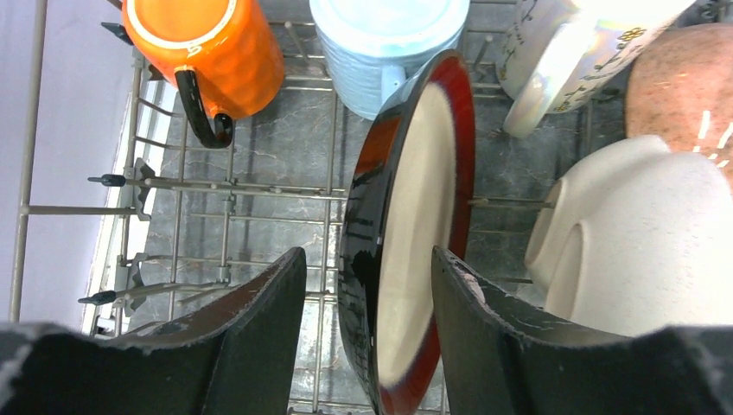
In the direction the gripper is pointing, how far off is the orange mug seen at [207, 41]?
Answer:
Estimated 14.5cm.
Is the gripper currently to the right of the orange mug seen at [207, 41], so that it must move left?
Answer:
Yes.
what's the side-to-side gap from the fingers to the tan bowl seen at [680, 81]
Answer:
Around 18.6cm to the right.
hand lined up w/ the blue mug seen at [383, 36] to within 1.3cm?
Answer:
No.
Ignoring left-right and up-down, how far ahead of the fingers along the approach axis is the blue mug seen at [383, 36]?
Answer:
13.9cm more.
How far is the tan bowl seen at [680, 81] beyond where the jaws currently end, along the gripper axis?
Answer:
Looks like 11.6cm.
